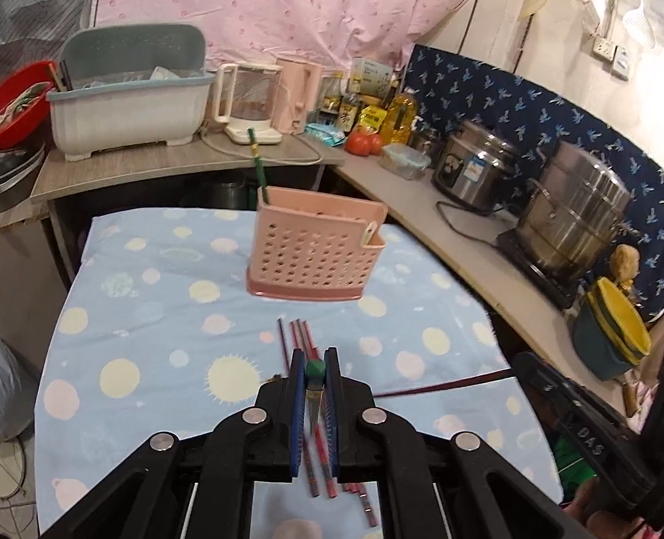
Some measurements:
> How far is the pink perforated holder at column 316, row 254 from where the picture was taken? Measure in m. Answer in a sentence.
The distance between the lens and the pink perforated holder at column 316, row 254 is 0.408 metres.
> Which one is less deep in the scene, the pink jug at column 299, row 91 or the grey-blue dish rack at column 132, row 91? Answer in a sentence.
Comparing the pink jug at column 299, row 91 and the grey-blue dish rack at column 132, row 91, the smaller distance from the camera belongs to the grey-blue dish rack.
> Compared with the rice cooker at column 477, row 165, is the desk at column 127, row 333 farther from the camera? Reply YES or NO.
NO
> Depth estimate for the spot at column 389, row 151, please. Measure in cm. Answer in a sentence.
Measured from the camera, the spot at column 389, row 151 is 91.0 centimetres away.
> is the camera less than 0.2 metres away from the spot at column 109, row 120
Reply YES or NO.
NO
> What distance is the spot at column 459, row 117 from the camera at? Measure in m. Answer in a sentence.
The depth of the spot at column 459, row 117 is 1.090 metres.
